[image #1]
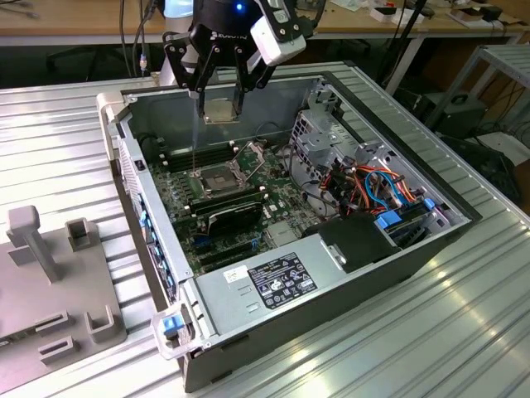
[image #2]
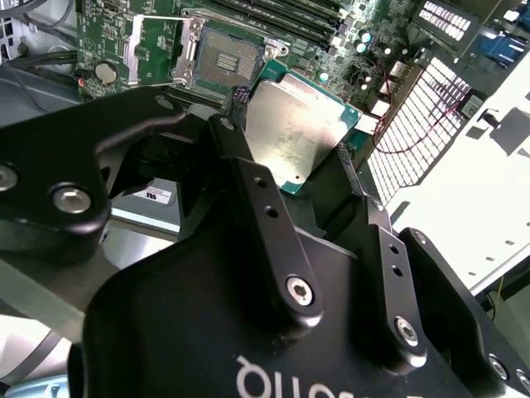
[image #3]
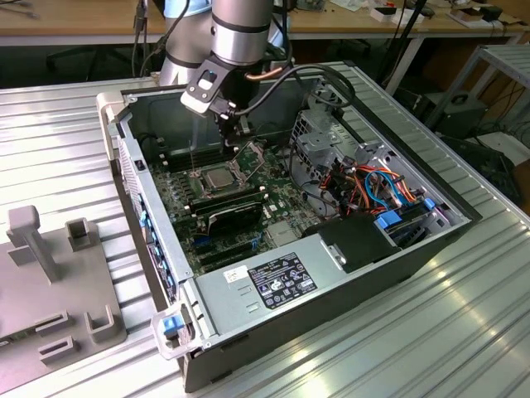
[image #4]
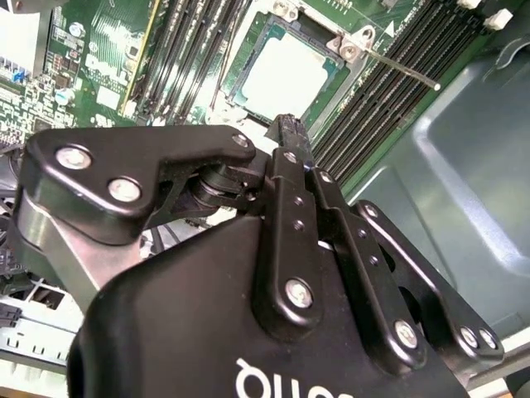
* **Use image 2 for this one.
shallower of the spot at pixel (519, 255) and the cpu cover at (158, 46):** the cpu cover at (158, 46)
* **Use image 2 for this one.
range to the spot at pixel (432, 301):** 10.8 cm
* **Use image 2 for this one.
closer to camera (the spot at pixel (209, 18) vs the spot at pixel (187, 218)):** the spot at pixel (187, 218)
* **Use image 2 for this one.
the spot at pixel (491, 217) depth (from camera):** 45.1 cm
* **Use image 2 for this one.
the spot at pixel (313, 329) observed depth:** 7.0 cm
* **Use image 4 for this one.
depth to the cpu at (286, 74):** 19.6 cm
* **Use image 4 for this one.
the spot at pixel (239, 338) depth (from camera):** 6.1 cm
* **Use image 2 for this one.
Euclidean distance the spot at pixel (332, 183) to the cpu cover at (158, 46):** 25.1 cm
